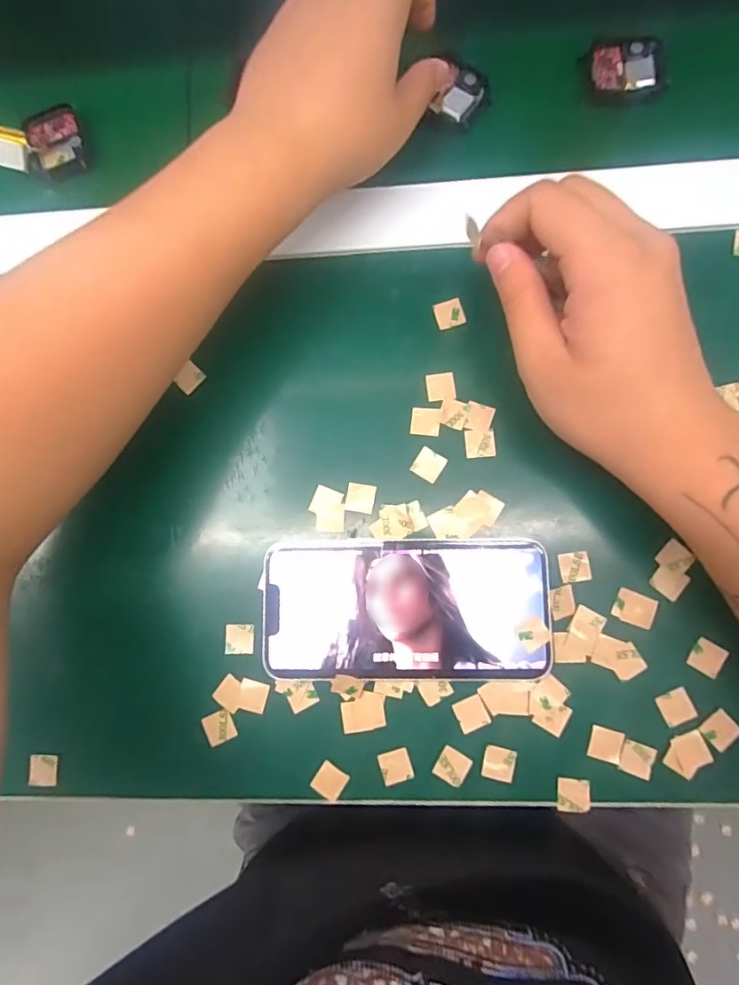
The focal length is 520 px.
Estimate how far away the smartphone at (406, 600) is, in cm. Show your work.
Edges: (263, 609), (549, 609)
True size across the view ~ 14.7 cm
Size in the image = 549 - 263 = 286 px
Depth = focal length * true size / size in the image = 520 * 14.7 / 286 = 26.7 cm
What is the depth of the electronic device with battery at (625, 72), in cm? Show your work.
Edges: (587, 68), (662, 68)
True size across the view ~ 4.4 cm
Size in the image = 662 - 587 = 75 px
Depth = focal length * true size / size in the image = 520 * 4.4 / 75 = 30.5 cm
